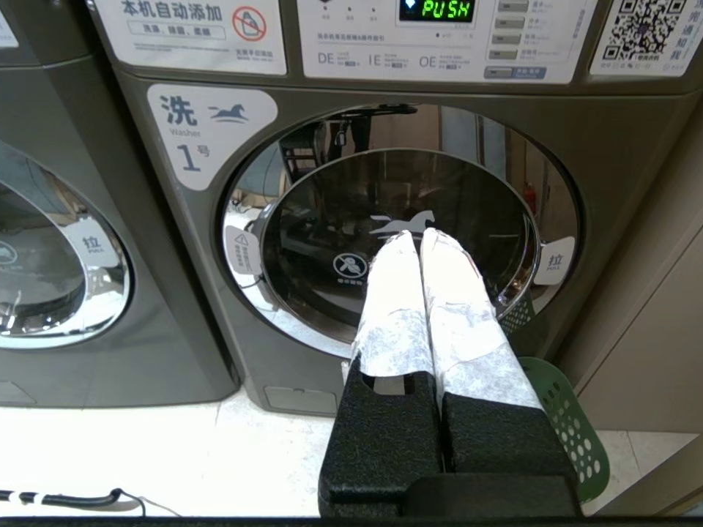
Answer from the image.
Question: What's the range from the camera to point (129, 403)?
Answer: 117.1 centimeters

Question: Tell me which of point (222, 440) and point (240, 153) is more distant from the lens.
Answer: point (222, 440)

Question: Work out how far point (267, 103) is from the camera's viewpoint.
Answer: 53.6 centimeters

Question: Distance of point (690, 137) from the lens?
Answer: 58.8 centimeters

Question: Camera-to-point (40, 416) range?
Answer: 118.8 centimeters

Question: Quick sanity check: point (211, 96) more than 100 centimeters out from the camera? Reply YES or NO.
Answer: NO

